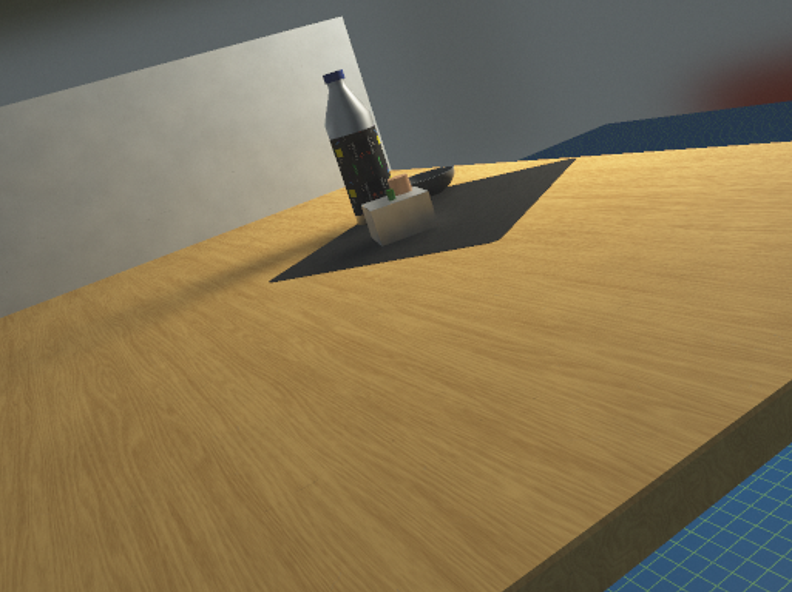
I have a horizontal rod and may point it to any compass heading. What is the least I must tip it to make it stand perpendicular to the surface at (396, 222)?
0°

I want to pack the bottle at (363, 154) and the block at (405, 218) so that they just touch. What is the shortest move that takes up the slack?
3.8 in

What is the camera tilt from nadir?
74°

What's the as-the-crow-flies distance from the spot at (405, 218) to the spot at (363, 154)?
7.3 in

